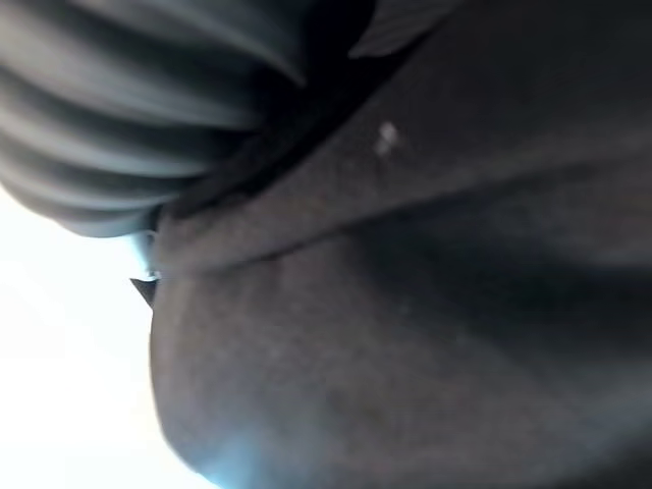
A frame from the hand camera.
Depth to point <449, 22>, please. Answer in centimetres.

6.0 centimetres

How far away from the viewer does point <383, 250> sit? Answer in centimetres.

5.7 centimetres

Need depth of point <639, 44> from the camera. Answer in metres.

0.048 metres

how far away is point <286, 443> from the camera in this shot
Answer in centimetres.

6.9 centimetres

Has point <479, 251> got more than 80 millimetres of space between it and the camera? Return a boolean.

false

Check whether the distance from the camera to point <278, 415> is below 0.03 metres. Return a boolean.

false

